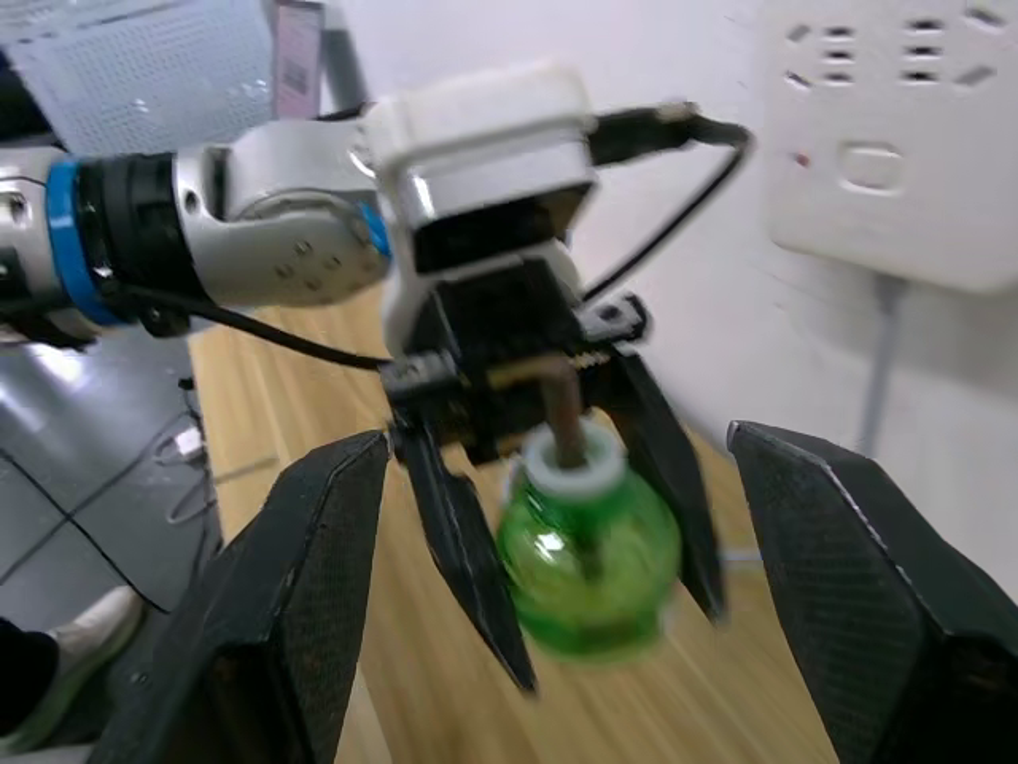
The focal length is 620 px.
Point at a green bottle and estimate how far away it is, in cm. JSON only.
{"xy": [613, 561], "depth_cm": 14.0}
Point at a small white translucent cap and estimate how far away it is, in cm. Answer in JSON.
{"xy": [581, 484], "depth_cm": 14.2}
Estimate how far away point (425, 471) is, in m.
0.17
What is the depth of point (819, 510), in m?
0.08
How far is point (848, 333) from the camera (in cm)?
28.7
